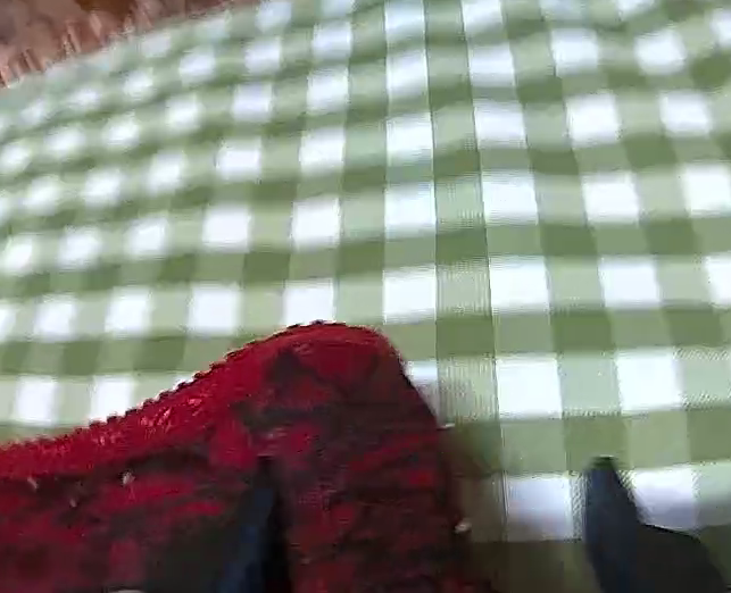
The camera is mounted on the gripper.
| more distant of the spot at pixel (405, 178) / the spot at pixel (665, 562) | The spot at pixel (405, 178) |
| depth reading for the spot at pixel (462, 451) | 6.4 in |
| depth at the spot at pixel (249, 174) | 9.1 in |
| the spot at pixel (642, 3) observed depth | 8.7 in |
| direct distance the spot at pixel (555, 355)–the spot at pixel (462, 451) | 1.3 in |
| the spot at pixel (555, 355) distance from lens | 6.7 in |
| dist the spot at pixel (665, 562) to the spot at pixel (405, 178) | 5.8 in |
